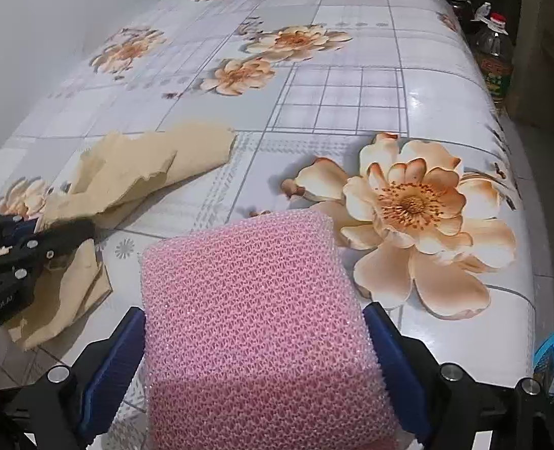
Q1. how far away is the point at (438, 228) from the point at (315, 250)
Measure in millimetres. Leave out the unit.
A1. 80

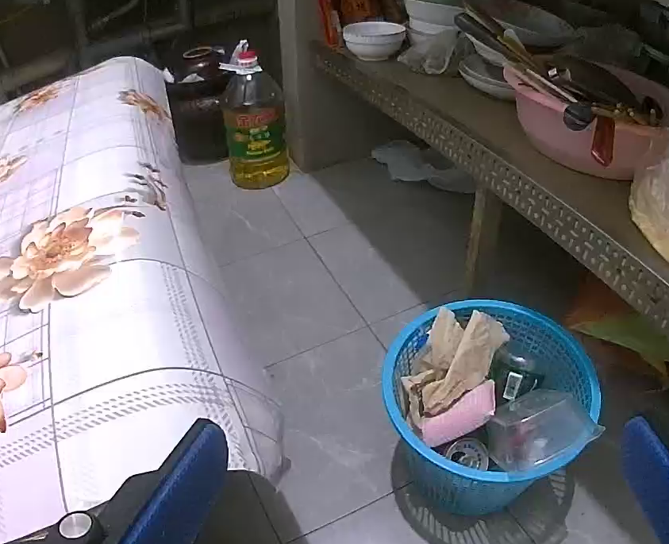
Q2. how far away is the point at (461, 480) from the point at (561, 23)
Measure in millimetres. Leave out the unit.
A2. 734

